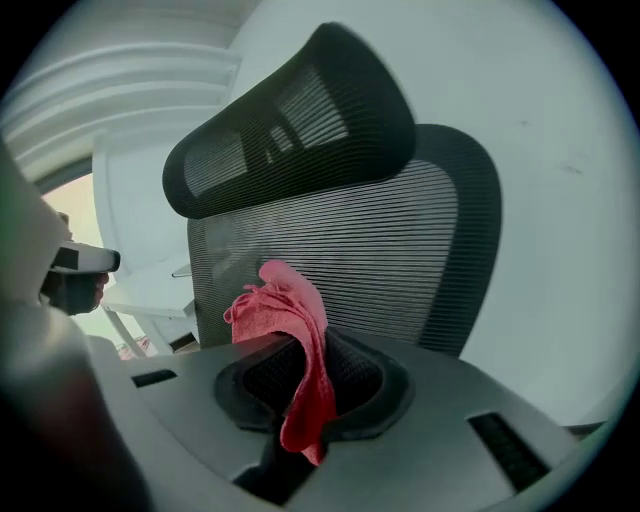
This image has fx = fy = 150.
Input: For this photo, is the surface at 244,217 or the surface at 281,353 closer to the camera?
Output: the surface at 281,353
Input: is the surface at 361,309 behind the surface at 190,186 depth-wise
Output: no
Input: I want to know how far the surface at 430,280 is from the camera. No need to be exact.
Output: about 12 centimeters
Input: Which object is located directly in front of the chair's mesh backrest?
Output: A pinkish-red cloth is in front of the chair's mesh backrest.
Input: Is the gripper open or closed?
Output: The gripper appears to be closed on the item between its black fingers.
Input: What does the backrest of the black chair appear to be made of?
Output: The backrest appears to be made of mesh with a dark frame.
Input: what depth is the red cloth at 311,345 at
No need to be exact.
Output: about 10 centimeters
